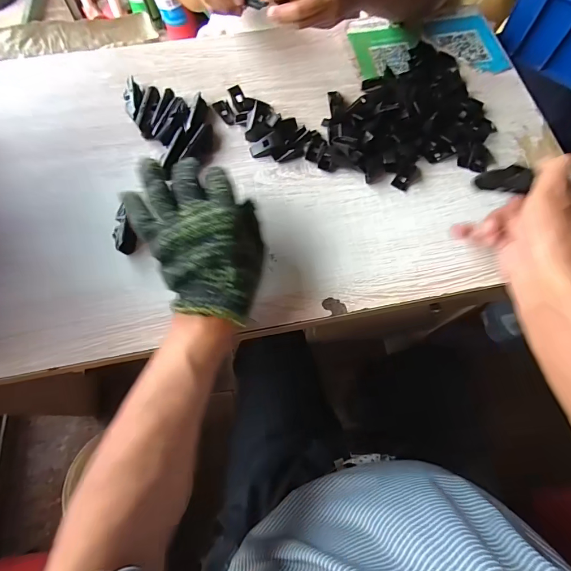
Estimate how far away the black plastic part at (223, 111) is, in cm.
48.1
